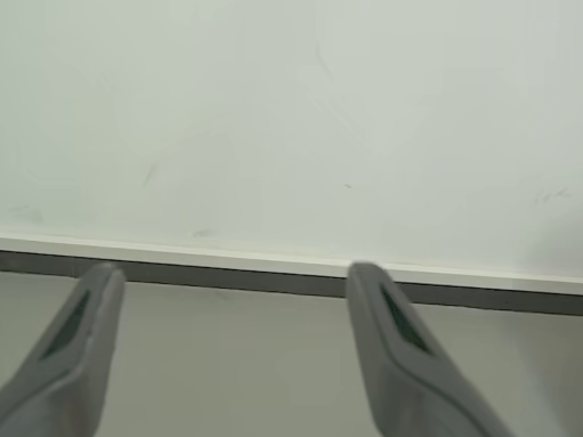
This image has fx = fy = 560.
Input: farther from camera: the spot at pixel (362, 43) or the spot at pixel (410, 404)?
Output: spot at pixel (362, 43)
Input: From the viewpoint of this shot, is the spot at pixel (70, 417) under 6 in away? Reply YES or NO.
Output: YES
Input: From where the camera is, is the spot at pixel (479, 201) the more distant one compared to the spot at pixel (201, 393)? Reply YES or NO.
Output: YES
